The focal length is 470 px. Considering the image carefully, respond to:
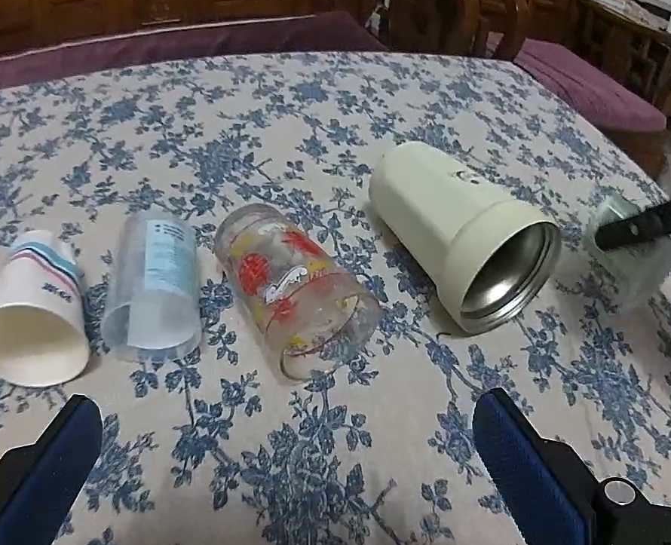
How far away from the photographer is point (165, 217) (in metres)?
0.280

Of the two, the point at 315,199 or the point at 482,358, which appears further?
the point at 315,199

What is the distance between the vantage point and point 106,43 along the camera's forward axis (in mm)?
946

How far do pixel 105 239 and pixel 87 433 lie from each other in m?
0.264

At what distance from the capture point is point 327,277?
0.815 ft

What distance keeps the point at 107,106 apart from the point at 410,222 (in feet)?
1.319

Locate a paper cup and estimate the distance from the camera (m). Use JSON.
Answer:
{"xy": [34, 319], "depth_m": 0.210}

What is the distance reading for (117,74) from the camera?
0.553m

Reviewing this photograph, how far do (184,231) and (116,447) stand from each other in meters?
0.140

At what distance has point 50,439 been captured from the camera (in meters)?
0.084

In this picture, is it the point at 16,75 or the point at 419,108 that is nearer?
the point at 419,108

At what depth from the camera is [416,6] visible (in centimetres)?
88.7

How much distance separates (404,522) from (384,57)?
2.128 feet

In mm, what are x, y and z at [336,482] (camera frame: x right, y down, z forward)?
(2, 111, 228)

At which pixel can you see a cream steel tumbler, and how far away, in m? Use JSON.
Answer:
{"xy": [464, 244], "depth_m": 0.266}

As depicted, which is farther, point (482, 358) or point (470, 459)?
point (482, 358)

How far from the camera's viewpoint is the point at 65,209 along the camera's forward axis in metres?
0.344

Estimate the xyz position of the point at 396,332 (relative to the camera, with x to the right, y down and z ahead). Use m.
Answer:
(0.040, 0.040, 0.303)

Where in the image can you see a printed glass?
(298, 289)

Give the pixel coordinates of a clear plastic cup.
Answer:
(154, 297)

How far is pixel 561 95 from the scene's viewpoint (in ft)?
3.039
